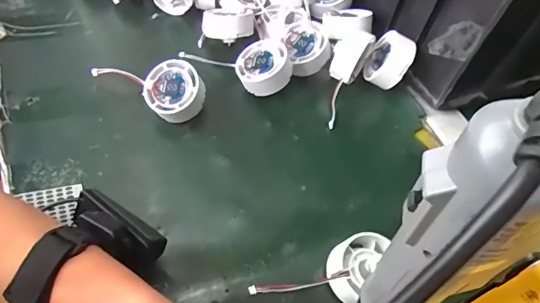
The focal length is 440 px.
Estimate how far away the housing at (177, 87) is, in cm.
42.3
